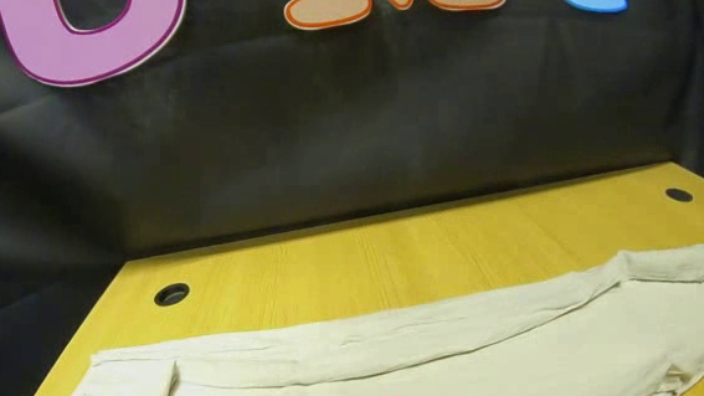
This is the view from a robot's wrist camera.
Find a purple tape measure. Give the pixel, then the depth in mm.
not in this picture
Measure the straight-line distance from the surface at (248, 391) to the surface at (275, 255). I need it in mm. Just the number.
283
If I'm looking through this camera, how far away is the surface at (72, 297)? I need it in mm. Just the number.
558
